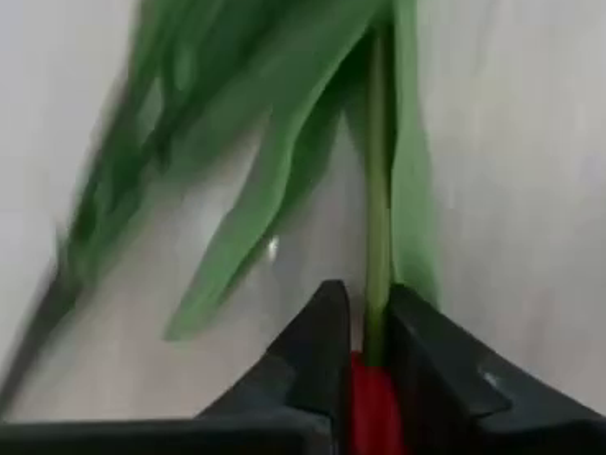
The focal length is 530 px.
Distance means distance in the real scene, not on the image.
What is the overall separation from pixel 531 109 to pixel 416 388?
0.183ft

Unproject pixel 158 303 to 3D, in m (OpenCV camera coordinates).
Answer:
(-0.030, 0.016, 0.112)

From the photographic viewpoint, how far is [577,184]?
0.318 ft

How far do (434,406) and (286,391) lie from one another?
19 mm

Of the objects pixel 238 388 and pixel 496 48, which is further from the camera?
pixel 496 48

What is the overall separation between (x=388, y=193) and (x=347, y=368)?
3.9 cm

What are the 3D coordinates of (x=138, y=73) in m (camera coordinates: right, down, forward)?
(-0.033, -0.031, 0.107)

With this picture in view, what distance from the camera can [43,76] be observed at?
10.7 cm

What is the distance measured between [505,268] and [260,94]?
5.8cm

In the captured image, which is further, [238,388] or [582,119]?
[582,119]

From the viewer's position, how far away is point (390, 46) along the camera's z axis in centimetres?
10.1

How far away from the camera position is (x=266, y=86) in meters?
0.11

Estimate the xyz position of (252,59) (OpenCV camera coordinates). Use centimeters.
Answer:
(-1.0, -3.3, 10.6)

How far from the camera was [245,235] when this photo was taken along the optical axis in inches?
4.27

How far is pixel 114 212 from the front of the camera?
11.1 centimetres

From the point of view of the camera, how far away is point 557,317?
9.9cm

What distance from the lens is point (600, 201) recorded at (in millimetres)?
97

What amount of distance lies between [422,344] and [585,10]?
2.67 inches

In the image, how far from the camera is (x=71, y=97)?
107 mm
